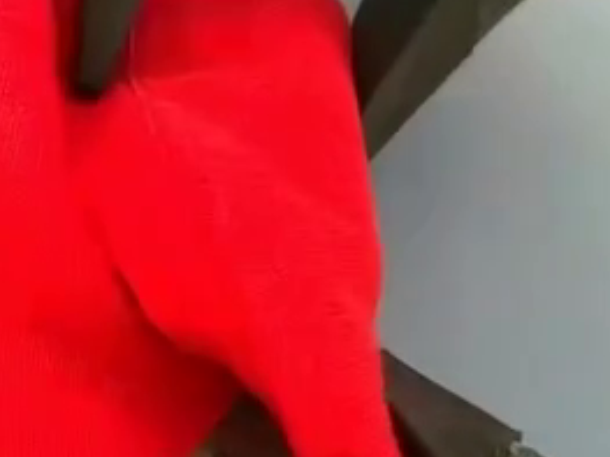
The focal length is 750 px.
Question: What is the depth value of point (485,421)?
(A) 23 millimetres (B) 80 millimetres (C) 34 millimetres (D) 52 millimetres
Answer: B

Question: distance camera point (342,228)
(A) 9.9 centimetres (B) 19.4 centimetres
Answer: A

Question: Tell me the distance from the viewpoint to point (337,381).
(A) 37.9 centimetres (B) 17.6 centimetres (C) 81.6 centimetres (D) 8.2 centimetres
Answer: D

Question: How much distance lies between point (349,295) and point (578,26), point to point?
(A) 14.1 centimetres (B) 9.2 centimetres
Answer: A

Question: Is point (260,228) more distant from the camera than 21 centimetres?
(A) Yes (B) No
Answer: B

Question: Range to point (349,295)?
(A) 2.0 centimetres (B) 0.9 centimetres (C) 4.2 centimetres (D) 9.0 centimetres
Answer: D

